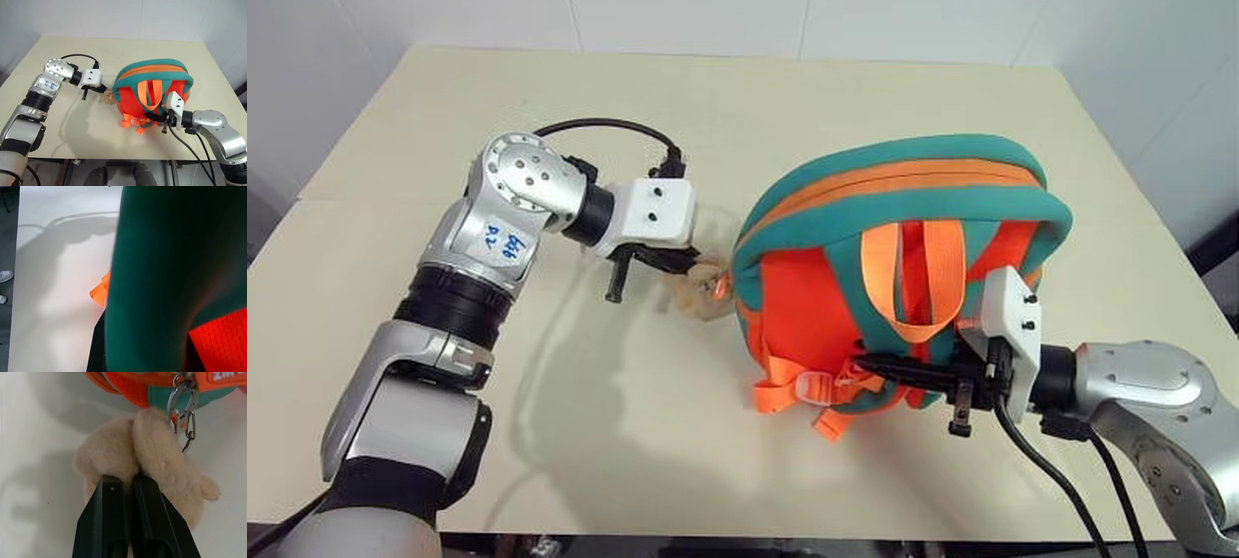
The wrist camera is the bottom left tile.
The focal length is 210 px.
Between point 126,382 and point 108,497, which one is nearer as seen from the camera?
point 108,497

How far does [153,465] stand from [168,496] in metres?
0.017

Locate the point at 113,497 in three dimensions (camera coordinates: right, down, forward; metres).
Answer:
(-0.004, 0.011, 0.071)

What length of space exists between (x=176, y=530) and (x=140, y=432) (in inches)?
1.56

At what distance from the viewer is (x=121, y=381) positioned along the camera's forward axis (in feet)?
0.452

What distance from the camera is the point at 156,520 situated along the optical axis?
0.066 meters

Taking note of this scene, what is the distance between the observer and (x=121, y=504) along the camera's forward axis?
0.069 m

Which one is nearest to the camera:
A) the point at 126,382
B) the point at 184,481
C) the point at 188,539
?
the point at 188,539

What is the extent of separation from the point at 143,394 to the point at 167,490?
78mm

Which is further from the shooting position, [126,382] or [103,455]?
[126,382]

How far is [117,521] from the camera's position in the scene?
64 mm

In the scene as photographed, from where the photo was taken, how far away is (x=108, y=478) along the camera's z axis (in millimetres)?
80

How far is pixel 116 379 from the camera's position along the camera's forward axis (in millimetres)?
138

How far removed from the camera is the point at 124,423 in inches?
3.58

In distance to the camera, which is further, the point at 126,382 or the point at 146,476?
the point at 126,382

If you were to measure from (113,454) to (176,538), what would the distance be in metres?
0.038

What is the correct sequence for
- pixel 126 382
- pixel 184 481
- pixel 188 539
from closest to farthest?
pixel 188 539
pixel 184 481
pixel 126 382

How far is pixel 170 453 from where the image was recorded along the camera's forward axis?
87 millimetres

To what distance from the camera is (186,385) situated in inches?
3.49

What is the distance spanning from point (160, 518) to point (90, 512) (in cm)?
2.2

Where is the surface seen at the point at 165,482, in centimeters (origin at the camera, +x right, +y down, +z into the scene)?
(1.7, 0.7, 8.7)

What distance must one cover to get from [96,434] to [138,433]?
0.018m

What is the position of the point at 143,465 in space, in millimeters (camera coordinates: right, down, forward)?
(8, 0, 85)
